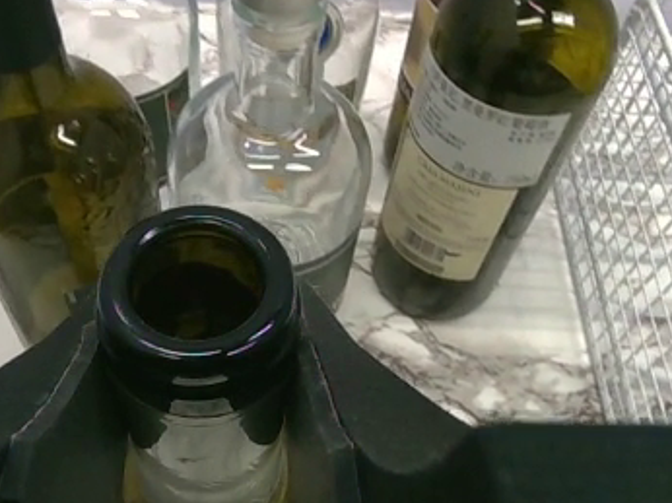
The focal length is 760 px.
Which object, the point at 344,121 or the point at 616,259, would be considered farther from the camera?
the point at 616,259

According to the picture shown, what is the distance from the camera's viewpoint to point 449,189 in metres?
0.354

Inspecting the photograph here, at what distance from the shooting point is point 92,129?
9.41 inches

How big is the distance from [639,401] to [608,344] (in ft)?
0.113

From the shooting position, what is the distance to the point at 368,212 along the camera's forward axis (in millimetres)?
495

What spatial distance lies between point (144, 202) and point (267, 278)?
169 millimetres

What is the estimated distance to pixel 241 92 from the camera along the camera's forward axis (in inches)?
11.70

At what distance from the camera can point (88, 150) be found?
0.239 m

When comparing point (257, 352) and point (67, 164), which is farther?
point (67, 164)

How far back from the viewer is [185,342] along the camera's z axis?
10.2 centimetres

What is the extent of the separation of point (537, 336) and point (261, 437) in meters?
0.358

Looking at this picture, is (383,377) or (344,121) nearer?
(383,377)

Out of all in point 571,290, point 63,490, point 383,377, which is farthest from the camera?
point 571,290

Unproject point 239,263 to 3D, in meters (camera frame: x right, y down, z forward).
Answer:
(-0.016, 0.002, 0.122)

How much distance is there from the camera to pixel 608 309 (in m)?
0.441

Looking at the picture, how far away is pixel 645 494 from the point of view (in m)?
0.035

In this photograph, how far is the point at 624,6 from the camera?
60.2 cm

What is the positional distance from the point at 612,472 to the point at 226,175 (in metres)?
0.287

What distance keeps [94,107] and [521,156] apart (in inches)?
6.98

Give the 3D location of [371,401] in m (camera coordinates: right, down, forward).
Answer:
(0.004, 0.017, 0.089)

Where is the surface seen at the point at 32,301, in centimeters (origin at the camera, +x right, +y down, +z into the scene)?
(-11.6, 2.0, 28.2)

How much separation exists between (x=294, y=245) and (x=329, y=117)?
5.6cm

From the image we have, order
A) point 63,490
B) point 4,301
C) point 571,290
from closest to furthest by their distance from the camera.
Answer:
point 63,490 → point 4,301 → point 571,290
